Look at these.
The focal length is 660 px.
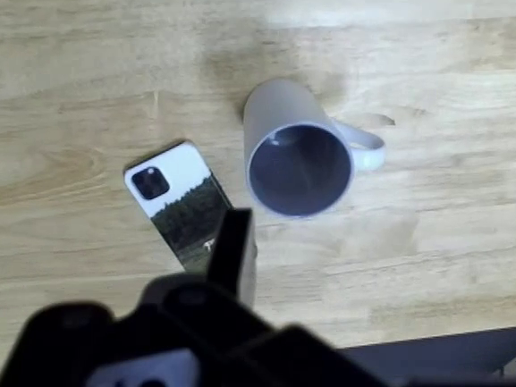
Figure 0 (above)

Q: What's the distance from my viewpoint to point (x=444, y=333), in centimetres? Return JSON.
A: {"result_cm": 76}
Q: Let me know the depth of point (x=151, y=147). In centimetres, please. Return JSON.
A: {"result_cm": 62}
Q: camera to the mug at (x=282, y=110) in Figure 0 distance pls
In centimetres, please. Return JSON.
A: {"result_cm": 51}
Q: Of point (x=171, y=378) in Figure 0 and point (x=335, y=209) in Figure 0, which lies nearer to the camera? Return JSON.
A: {"result": "point (x=171, y=378) in Figure 0"}
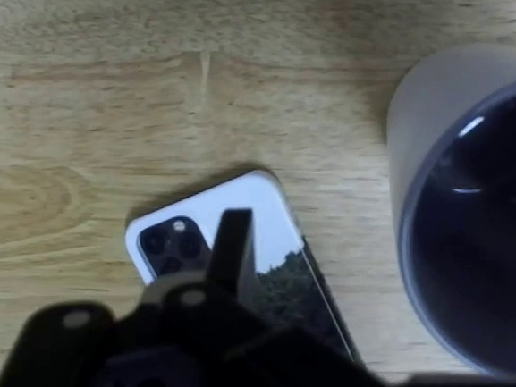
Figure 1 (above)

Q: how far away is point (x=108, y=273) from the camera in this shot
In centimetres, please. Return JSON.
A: {"result_cm": 32}
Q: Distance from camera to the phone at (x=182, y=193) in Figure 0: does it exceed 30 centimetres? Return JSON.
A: {"result": true}
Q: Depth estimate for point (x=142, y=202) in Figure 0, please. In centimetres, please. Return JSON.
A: {"result_cm": 63}
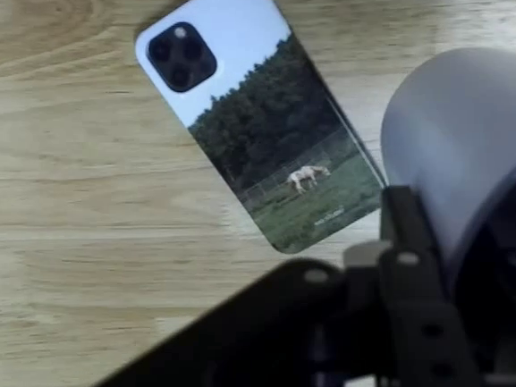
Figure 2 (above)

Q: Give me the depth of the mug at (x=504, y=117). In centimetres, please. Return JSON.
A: {"result_cm": 14}
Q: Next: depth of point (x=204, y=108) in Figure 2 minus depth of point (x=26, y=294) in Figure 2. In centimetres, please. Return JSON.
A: {"result_cm": -7}
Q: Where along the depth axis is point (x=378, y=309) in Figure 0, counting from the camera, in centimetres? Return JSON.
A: {"result_cm": 74}
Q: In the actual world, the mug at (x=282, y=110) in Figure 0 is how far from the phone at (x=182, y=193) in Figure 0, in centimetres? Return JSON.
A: {"result_cm": 16}
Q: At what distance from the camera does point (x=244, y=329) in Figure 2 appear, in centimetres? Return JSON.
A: {"result_cm": 11}
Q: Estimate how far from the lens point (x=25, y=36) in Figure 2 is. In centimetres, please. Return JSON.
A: {"result_cm": 35}
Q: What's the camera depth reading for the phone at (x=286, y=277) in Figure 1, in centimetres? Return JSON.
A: {"result_cm": 30}
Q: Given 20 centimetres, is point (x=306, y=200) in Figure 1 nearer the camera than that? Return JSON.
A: {"result": false}
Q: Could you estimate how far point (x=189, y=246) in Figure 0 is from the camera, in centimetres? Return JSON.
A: {"result_cm": 66}
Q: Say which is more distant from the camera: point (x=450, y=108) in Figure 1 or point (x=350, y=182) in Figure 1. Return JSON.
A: {"result": "point (x=350, y=182) in Figure 1"}
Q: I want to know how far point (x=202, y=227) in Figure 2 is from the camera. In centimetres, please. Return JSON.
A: {"result_cm": 39}
